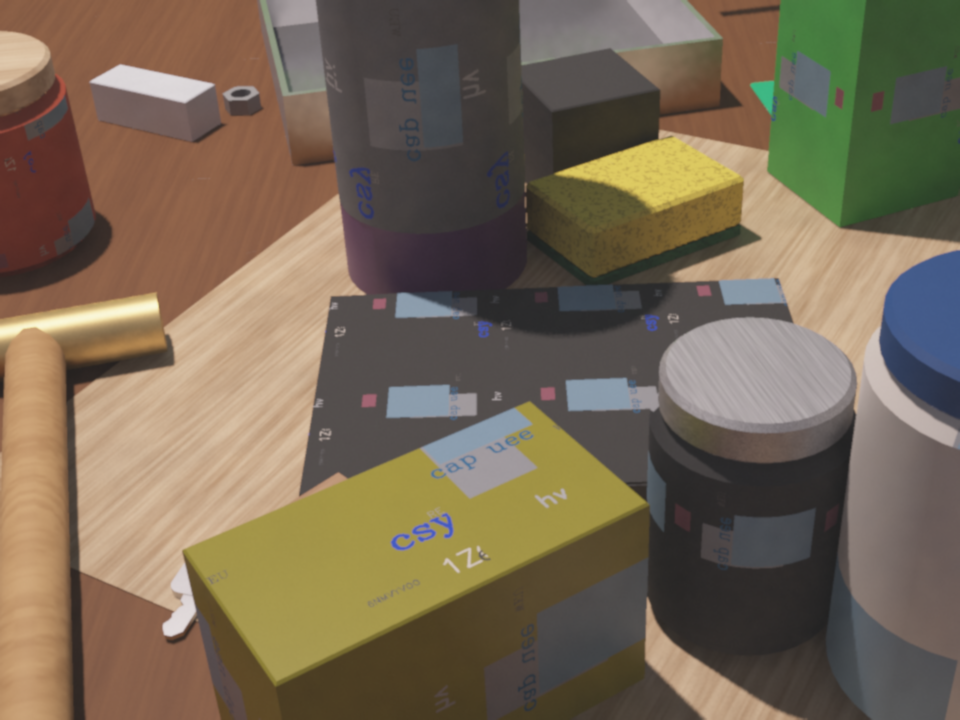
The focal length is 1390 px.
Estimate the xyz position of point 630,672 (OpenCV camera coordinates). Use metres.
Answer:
(0.048, 0.101, 0.447)

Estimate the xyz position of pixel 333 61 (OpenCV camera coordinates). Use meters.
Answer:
(-0.063, -0.127, 0.593)

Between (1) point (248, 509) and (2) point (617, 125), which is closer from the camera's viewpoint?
(1) point (248, 509)

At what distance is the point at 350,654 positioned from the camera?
0.37m

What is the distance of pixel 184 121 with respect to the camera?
0.79 meters

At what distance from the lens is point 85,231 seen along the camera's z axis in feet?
2.31

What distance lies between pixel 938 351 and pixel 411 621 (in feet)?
0.51

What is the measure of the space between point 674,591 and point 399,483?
0.10 m

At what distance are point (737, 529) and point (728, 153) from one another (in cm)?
37.6

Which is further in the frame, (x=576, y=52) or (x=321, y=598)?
(x=576, y=52)

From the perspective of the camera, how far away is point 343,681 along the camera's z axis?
373 mm

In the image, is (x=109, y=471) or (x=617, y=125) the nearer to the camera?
(x=109, y=471)

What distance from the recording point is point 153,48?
92.0 cm

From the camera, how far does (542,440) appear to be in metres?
0.44

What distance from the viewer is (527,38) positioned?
89.6 cm

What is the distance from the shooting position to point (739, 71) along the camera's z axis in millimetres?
845

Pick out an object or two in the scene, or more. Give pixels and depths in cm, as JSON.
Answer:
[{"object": "box", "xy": [434, 587], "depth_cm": 38.6}, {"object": "jar", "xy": [748, 483], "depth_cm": 41.2}]

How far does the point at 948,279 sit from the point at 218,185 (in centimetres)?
46.3
